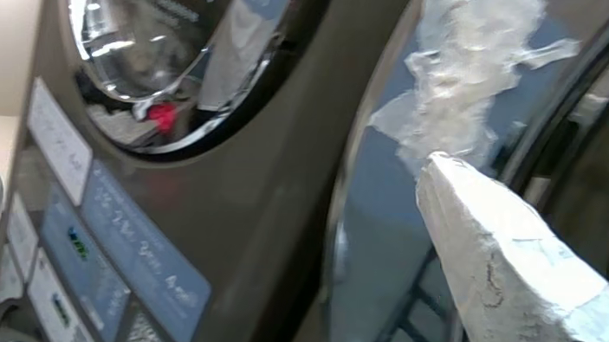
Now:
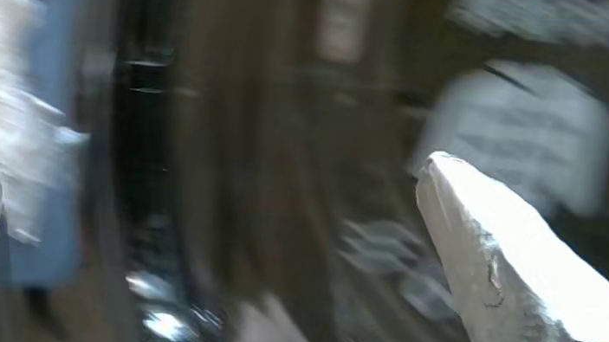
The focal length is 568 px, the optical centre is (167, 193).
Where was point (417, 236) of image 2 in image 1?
out of view
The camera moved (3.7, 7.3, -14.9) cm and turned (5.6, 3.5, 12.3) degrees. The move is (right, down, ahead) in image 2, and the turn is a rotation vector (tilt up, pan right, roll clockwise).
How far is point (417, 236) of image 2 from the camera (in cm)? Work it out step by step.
Same point in image 1: out of view, so can't triangulate
Estimated depth ≈ 46.4 cm
